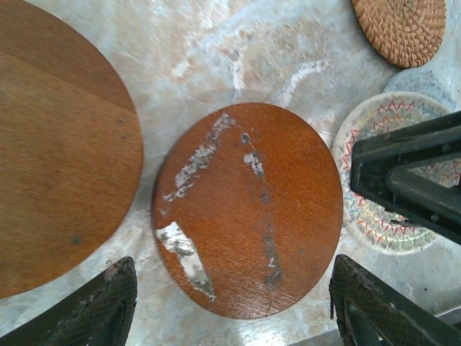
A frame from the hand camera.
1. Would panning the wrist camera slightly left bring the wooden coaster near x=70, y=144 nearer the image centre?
Yes
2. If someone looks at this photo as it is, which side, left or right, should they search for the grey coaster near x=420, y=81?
Right
